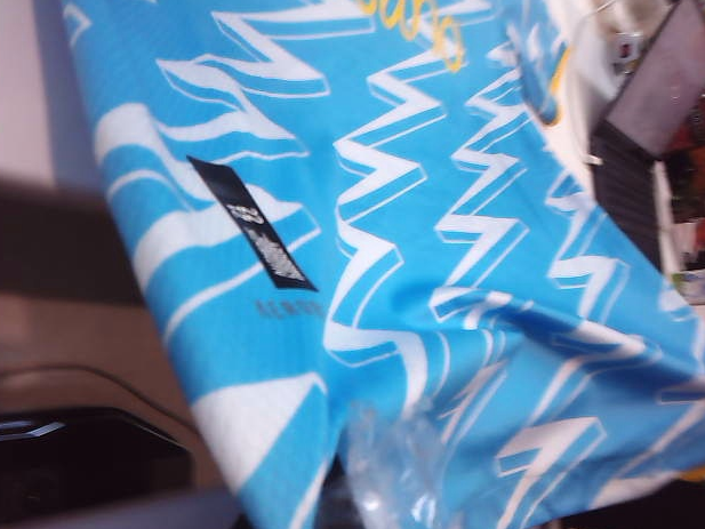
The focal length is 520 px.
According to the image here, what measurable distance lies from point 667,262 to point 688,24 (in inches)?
16.22

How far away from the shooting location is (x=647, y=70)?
71.6cm

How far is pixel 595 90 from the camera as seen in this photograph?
78.1cm

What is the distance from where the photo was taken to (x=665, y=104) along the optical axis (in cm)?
79.6

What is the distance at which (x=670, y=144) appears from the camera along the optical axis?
0.89 meters

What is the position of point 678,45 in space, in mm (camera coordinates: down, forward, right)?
(-309, 723, 458)

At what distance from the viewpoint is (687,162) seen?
3.074 feet

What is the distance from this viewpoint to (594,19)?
0.81 metres

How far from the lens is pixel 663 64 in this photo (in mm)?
730

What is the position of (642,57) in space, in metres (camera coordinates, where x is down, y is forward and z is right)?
(-0.283, 0.705, 0.397)

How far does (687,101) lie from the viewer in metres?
0.82

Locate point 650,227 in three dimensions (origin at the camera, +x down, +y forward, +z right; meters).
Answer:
(-0.062, 0.882, 0.509)

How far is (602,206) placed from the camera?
0.72m
